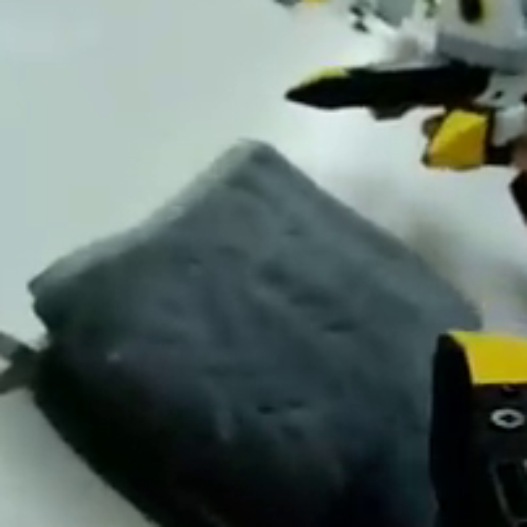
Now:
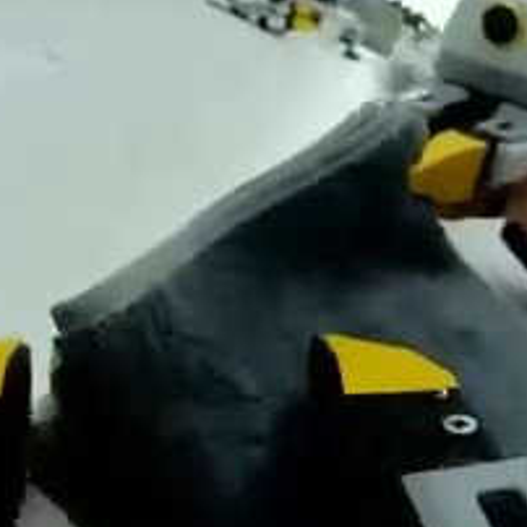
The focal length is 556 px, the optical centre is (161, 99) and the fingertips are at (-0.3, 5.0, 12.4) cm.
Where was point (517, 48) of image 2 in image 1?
[485, 26]
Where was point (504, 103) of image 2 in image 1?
[492, 74]
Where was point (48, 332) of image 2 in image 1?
[26, 305]
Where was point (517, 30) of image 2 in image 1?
[483, 12]
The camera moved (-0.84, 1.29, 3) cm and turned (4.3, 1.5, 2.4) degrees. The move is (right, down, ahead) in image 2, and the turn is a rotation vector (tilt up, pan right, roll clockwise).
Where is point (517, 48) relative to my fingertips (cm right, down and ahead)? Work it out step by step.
Same point in image 1: (485, 26)
Lens distortion: too large to triangulate
Depth by eye ≈ 26.7 cm
Right of the camera ≈ 20.2 cm
Down from the camera ≈ -2.9 cm
Offset = (right, down, depth) − fingertips = (20.2, -2.9, 26.7) − (-0.3, 5.0, 12.4) = (20.5, -7.9, 14.3) cm
Between the fingers? no
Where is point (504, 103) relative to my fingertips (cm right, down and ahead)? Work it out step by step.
Same point in image 1: (492, 74)
Lens distortion: too large to triangulate
Depth by eye ≈ 27.8 cm
Right of the camera ≈ 19.9 cm
Down from the camera ≈ 0.2 cm
Offset = (right, down, depth) − fingertips = (19.9, 0.2, 27.8) − (-0.3, 5.0, 12.4) = (20.2, -4.8, 15.4) cm
Between the fingers? no
